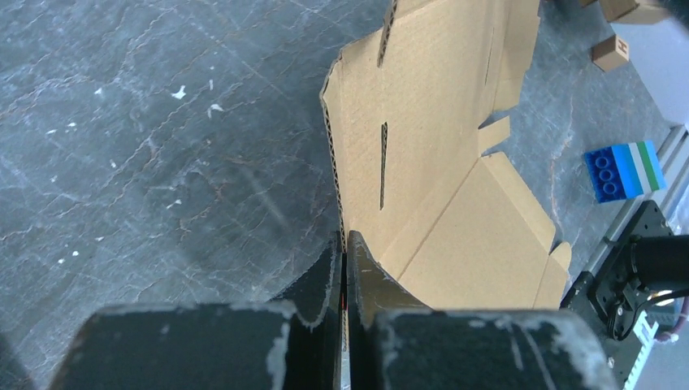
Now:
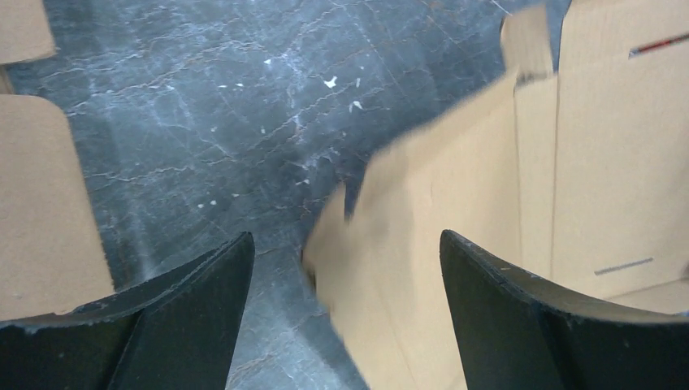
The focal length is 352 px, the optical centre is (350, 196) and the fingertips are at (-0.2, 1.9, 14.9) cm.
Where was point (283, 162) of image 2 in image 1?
[146, 190]
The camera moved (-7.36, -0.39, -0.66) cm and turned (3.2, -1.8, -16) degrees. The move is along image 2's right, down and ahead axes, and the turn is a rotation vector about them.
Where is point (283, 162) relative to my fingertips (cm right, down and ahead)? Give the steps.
In image 1: (146, 190)
Lens distortion: small
With the camera's turn undone = (146, 190) rotated by (-3.2, 1.8, 16) degrees = (168, 156)
Shift in x = 168 - 283 = -115 px
Pixels from centre = 168 - 350 = -182 px
Depth = (focal length · move right - pixels from centre · move ahead) / shift = (352 · (-7.36) - (-182) · (-0.66)) / (-115) = (-2590.72 - 120.12) / (-115) = -2710.84 / (-115) = 23.6 cm
Right of the camera = (x - centre x) · depth / focal length = (283 - 350) · 23.6 / 352 = -4.5 cm
Down from the camera = (y - centre y) · depth / focal length = (162 - 196) · 23.6 / 352 = -2.3 cm
From the fingertips = (right, down, depth) - fingertips = (-4.5, -2.3, 23.6) - (-0.2, 1.9, 14.9) = (-4.3, -4.2, 8.7) cm
Is that point where the fingertips would close? no
